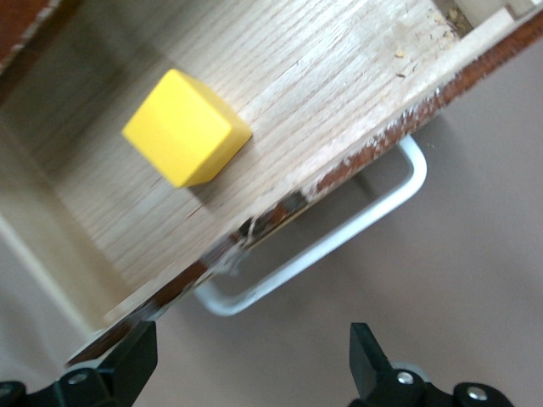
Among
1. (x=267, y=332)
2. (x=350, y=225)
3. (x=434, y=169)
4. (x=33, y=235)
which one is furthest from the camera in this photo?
(x=267, y=332)

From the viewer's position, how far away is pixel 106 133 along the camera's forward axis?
0.247m

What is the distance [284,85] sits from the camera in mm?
220

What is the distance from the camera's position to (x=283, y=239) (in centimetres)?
36.0

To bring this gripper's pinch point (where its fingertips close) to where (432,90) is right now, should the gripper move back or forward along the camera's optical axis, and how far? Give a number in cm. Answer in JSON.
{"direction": "back", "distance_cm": 1.8}

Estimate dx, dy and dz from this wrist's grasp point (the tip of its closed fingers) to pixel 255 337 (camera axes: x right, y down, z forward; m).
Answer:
(-0.011, 0.089, 0.219)

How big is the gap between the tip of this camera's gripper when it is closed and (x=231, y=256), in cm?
4.0

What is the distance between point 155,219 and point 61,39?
0.145 metres

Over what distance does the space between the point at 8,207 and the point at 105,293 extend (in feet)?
0.285

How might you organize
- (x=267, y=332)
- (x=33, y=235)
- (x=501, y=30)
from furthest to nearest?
(x=267, y=332) > (x=33, y=235) > (x=501, y=30)

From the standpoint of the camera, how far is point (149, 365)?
0.143m

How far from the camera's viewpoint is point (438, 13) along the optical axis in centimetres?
19.5

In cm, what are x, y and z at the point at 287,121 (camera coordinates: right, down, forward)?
(0.9, -5.8, 22.4)

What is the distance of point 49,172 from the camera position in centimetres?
25.9

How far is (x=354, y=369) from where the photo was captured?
0.142 metres

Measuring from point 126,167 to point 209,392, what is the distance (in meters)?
0.306

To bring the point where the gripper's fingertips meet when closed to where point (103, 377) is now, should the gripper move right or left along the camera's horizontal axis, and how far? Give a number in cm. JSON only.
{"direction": "left", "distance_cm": 4.9}

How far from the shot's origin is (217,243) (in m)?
0.176

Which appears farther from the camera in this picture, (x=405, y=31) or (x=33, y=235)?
(x=33, y=235)

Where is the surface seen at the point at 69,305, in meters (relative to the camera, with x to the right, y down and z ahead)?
(-0.135, 0.065, 0.215)

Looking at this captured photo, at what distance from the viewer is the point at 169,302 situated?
18.7 cm

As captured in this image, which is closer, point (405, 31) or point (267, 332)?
point (405, 31)

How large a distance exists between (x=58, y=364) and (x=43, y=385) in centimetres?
4.6

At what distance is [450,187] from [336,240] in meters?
0.179

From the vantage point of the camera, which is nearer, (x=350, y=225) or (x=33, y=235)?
(x=350, y=225)

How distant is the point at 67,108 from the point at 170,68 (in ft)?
0.288

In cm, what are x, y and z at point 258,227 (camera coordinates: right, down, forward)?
(-0.9, 1.1, 18.4)
